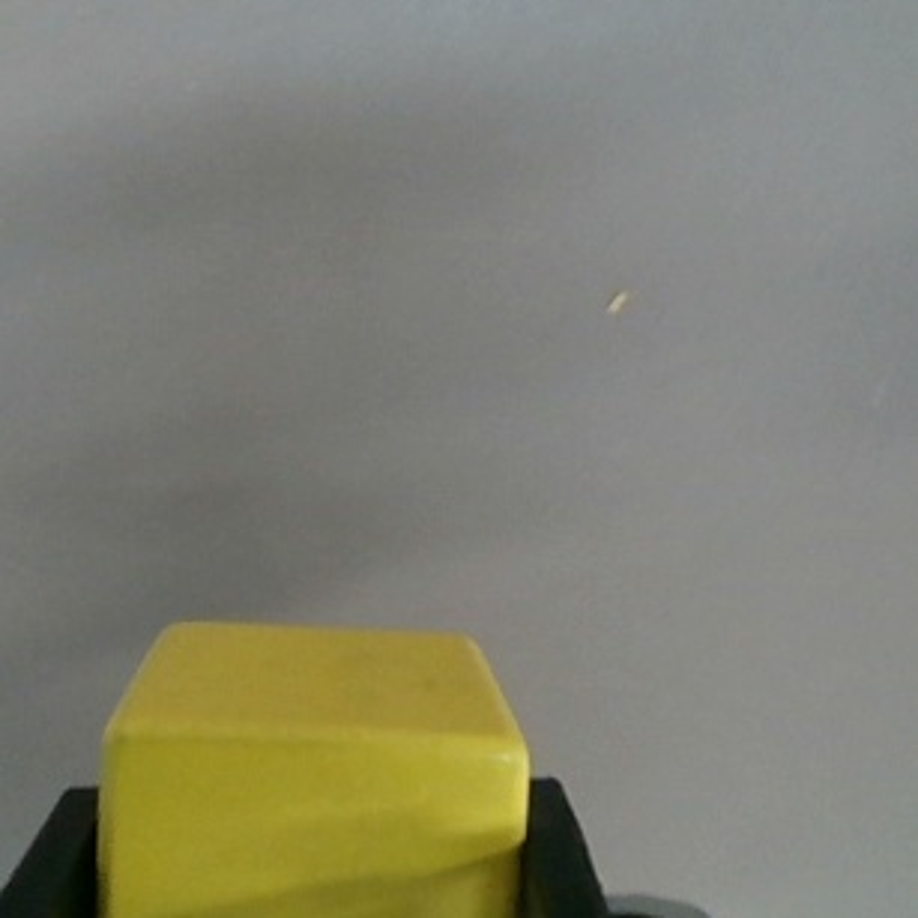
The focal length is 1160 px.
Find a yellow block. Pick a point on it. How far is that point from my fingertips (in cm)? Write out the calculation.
Where the fingertips would meet: pixel (314, 835), depth ≈ 16.4 cm
Yellow block: pixel (312, 811), depth ≈ 12.9 cm
Ahead = object depth − fingertip depth = 12.9 − 16.4 = -3.5 cm
Right of the fingertips ≈ 0.2 cm
Down from the fingertips ≈ -1.5 cm
Distance = √(ahead² + right² + down²) = √((-3.5)² + 0.2² + (-1.5)²) = 3.8 cm
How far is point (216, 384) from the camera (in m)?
0.325
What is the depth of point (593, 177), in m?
0.303
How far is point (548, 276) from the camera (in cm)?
31.3
